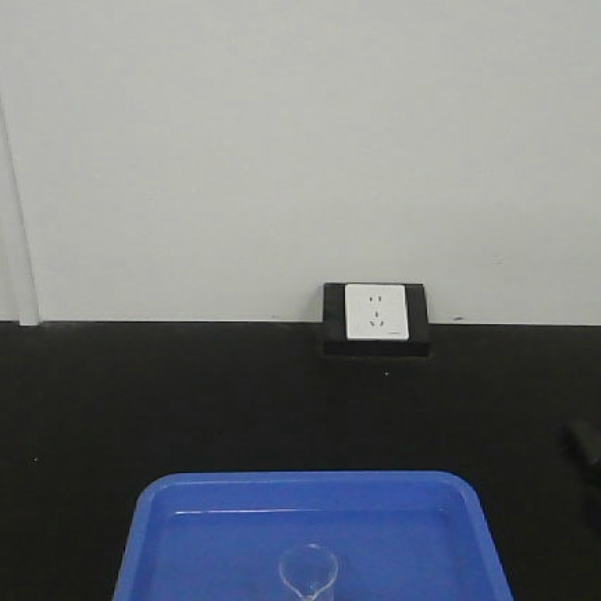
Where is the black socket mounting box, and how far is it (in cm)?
(335, 342), 94.1 cm
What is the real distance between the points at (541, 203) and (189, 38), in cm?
52.1
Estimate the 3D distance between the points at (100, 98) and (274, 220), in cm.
28.1
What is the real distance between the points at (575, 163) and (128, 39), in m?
0.61
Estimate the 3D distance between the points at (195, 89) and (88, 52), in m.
0.14
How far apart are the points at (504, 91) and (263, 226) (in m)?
0.37
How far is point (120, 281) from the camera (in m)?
1.00
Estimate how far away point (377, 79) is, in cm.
87.6
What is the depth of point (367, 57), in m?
0.87
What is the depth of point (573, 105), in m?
0.90
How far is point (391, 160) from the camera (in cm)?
92.0
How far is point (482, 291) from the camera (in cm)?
100.1
